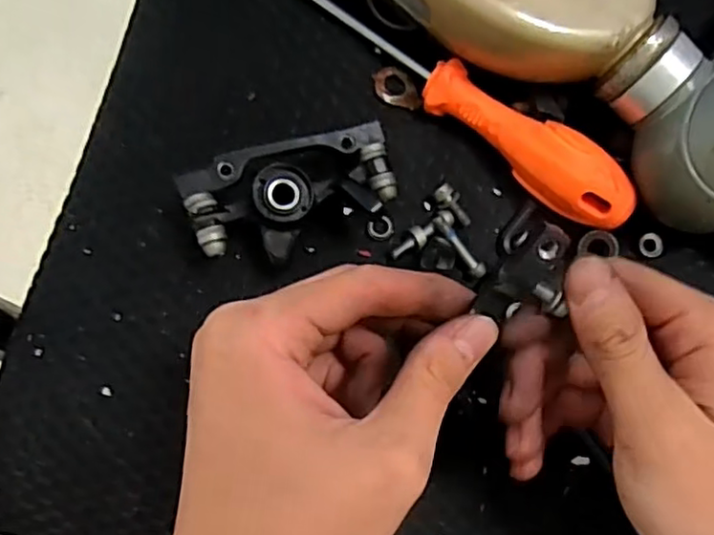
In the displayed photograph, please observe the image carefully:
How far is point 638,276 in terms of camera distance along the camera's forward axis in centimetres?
20.7

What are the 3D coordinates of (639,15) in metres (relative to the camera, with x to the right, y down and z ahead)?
(0.115, -0.101, 0.264)

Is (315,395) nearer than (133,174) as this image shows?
Yes

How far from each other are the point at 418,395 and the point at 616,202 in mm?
144

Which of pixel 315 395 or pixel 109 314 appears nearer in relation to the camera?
pixel 315 395

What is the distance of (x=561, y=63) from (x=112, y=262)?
0.209 meters

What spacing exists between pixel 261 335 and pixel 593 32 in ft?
0.600

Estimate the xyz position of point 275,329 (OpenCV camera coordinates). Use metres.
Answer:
(-0.023, 0.018, 0.184)

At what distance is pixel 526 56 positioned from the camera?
0.270 meters

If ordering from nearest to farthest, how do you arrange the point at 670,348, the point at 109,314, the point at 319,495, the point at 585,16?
the point at 319,495 → the point at 670,348 → the point at 585,16 → the point at 109,314

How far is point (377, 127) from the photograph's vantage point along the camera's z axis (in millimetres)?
281

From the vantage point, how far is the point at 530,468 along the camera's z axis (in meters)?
0.220

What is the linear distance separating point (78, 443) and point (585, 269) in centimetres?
22.7

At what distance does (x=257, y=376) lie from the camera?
17.7 cm

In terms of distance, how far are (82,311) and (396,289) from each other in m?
0.156

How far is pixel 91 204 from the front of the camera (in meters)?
0.301

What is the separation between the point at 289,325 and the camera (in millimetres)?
186

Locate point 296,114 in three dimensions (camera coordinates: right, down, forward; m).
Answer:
(-0.026, -0.067, 0.300)

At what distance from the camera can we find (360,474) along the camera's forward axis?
0.566 feet

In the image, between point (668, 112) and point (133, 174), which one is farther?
point (133, 174)

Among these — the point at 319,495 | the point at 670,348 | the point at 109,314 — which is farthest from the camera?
the point at 109,314

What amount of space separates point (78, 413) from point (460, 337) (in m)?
0.178

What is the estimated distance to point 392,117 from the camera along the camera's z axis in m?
0.304
